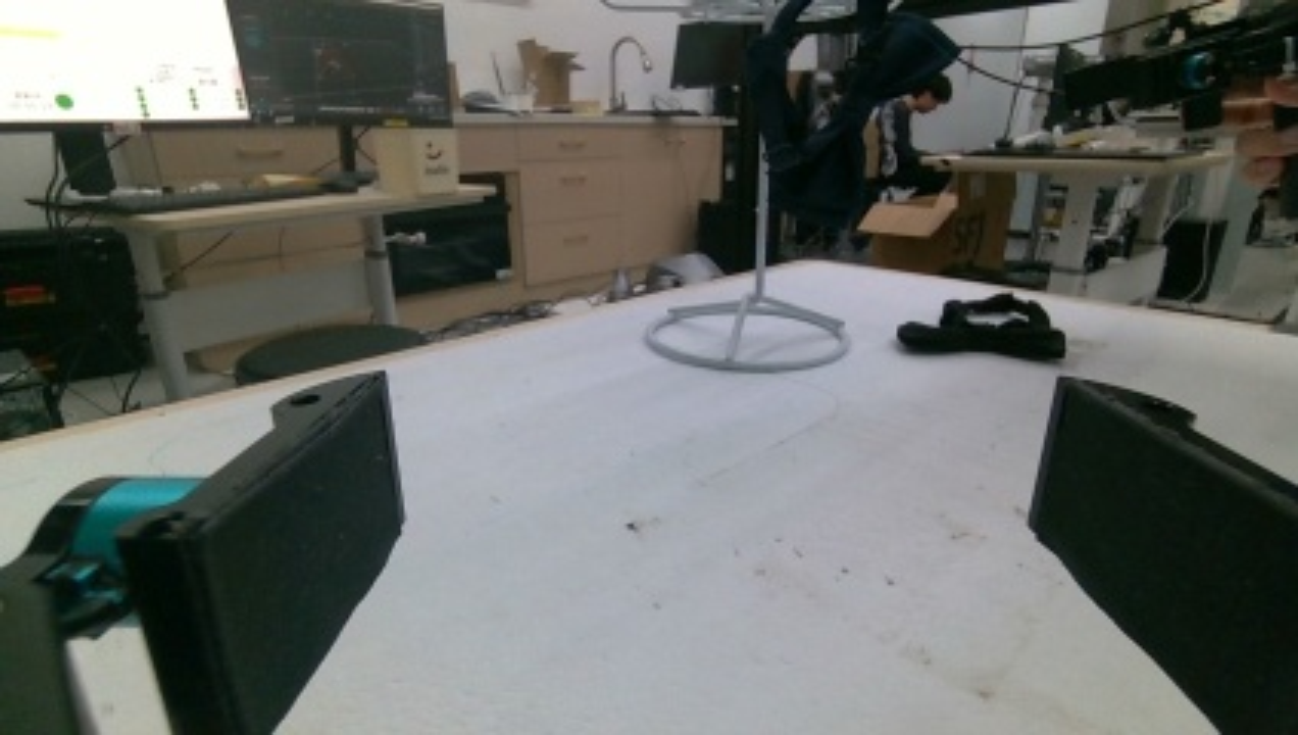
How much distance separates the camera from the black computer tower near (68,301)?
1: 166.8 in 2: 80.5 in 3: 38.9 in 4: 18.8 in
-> 2: 80.5 in
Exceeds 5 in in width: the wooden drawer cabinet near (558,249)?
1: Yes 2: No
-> 1: Yes
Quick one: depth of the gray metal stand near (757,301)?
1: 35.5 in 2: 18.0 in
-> 2: 18.0 in
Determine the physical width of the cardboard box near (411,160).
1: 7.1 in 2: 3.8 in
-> 1: 7.1 in
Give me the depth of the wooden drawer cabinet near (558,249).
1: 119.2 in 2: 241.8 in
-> 1: 119.2 in
